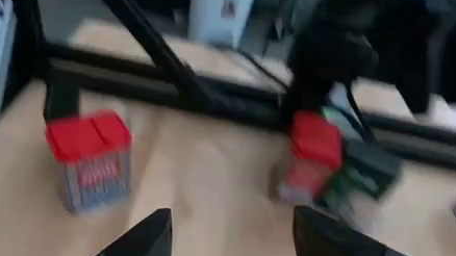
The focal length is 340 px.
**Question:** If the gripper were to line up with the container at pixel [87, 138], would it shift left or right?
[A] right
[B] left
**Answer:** B

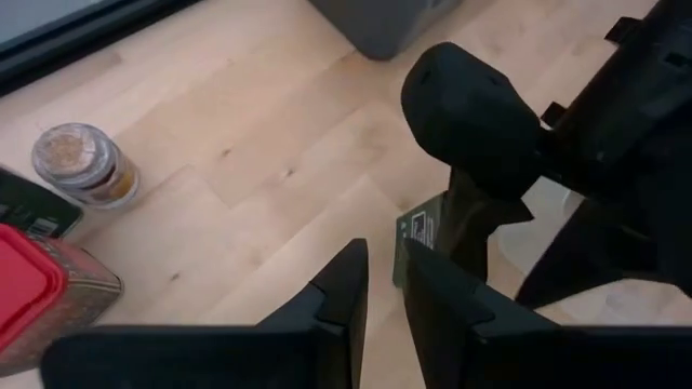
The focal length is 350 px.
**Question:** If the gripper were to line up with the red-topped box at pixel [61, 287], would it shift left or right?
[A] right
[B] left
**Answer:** B

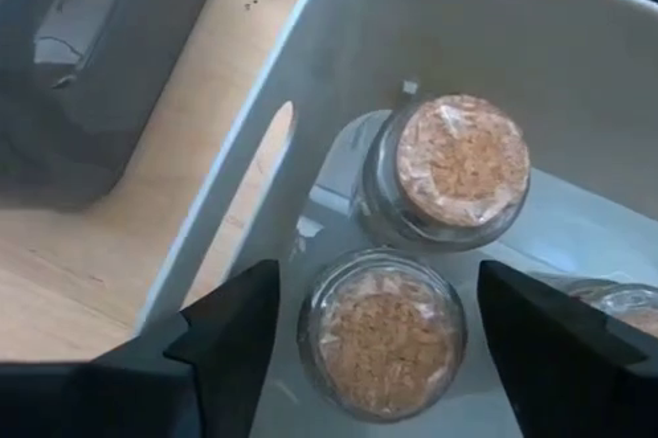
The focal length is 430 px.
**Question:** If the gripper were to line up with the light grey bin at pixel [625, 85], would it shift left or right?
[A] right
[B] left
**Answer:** A

